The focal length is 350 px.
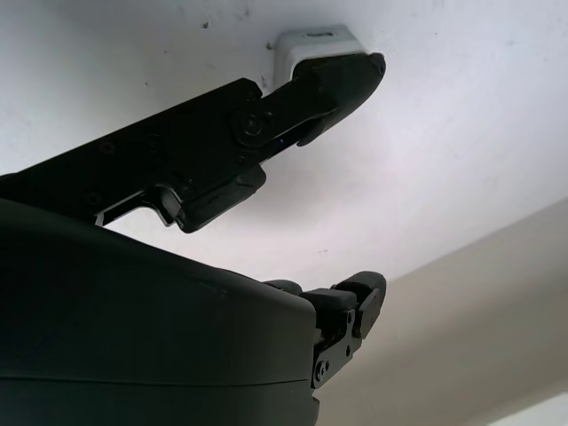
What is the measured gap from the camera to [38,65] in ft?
0.479

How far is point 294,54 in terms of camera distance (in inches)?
6.16

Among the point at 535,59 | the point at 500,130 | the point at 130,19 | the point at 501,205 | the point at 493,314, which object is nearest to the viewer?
the point at 130,19

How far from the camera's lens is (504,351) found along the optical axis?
0.595 metres

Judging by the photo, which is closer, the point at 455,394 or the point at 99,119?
the point at 99,119

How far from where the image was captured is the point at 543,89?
292 mm

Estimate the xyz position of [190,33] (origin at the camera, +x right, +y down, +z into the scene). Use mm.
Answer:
(-46, -81, 156)

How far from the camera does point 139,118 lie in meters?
0.182

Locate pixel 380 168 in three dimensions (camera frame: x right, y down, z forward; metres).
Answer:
(0.077, -0.040, 0.305)

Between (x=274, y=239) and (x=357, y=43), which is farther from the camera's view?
(x=274, y=239)

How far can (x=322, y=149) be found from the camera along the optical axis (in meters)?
0.256

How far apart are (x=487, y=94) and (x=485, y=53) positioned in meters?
0.048

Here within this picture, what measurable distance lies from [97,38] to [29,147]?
71 mm

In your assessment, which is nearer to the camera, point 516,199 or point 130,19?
point 130,19

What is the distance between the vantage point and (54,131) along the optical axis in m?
0.172

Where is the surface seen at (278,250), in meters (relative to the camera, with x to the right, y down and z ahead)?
(-0.014, 0.039, 0.370)

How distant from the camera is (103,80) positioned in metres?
0.159

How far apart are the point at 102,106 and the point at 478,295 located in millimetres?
673

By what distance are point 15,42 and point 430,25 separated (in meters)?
0.201

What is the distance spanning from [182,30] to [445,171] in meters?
0.288

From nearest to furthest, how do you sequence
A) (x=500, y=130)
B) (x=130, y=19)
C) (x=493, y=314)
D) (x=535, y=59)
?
1. (x=130, y=19)
2. (x=535, y=59)
3. (x=500, y=130)
4. (x=493, y=314)

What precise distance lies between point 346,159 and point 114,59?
0.176 meters

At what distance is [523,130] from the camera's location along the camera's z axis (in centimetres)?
33.8
